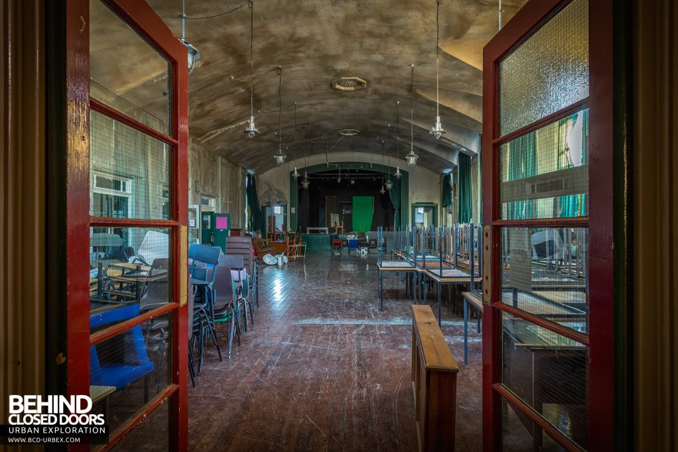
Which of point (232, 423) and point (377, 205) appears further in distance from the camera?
point (377, 205)

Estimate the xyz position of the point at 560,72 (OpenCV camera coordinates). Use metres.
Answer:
(0.75, -0.52, 1.18)

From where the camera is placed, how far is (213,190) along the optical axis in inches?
434

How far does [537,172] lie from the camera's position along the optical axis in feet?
4.28

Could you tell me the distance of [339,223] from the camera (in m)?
21.5

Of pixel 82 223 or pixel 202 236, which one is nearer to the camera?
pixel 82 223

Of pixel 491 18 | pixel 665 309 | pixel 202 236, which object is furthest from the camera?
pixel 202 236

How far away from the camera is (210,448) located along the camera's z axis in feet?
5.94

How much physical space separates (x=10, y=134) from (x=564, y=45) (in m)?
1.58

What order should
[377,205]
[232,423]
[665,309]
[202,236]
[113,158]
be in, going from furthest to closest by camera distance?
[377,205] → [202,236] → [232,423] → [113,158] → [665,309]

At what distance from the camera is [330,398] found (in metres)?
2.32

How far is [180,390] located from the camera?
1.40m

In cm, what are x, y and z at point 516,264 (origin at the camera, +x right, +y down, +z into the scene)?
(72, 15, 141)

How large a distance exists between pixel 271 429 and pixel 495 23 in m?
5.51

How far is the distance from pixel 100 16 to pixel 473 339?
12.4ft

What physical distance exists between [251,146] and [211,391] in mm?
10779

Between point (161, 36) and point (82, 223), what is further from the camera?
point (161, 36)

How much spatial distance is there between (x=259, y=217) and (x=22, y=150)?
15.6 m

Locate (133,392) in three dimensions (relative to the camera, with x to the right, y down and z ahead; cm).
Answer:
(-91, 74, 156)

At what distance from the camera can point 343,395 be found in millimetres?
2364

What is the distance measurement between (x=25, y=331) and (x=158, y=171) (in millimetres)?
719

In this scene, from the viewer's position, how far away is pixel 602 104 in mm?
894

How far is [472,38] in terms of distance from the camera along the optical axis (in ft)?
17.5
